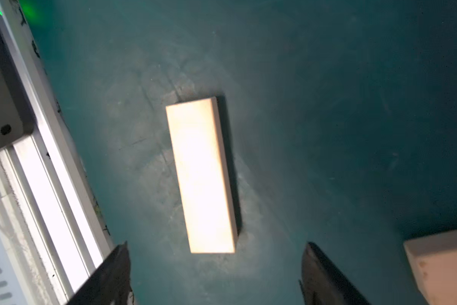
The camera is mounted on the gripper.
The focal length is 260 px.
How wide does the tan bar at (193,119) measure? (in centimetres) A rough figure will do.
3 cm
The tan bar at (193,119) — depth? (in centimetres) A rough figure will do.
16 cm
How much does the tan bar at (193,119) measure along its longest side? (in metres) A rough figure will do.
0.09 m
